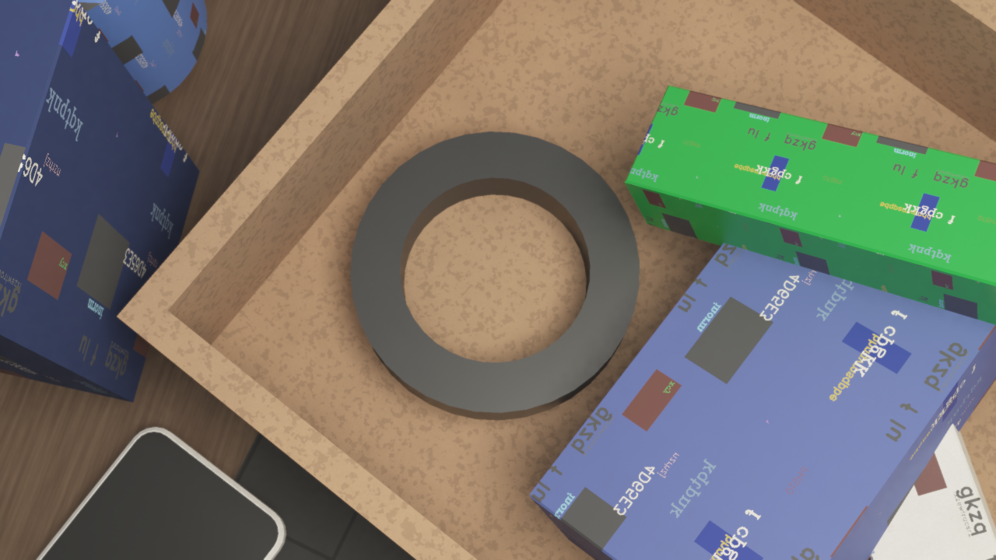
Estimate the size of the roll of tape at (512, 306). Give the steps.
Actual size: about 11.7 cm
Opposite edges: (432, 146), (560, 403)
Apparent size = sqrt((560 - 432)^2 + (403 - 146)^2) = 287 px
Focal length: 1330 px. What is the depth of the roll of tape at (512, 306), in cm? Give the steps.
Depth = focal length * actual size / apparent size = 1330 * 11.7 / 287 = 54.2 cm
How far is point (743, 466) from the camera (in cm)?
46.0
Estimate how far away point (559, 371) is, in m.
0.521
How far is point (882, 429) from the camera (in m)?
0.452
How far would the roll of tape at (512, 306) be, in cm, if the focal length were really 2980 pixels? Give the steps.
Depth = focal length * actual size / apparent size = 2980 * 11.7 / 287 = 121.5 cm
